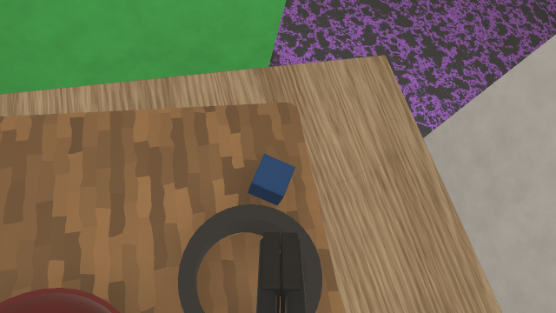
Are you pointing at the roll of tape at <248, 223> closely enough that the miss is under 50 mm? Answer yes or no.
no
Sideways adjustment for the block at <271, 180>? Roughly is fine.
About 5 mm to the left.
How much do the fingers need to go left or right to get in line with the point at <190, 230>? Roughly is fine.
71 mm to the left or so.
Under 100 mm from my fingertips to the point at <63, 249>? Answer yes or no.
no
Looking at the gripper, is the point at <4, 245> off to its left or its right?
It's left for the point at <4, 245>.
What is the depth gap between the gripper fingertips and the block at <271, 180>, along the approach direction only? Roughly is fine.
Roughly 132 mm ahead of the tips.
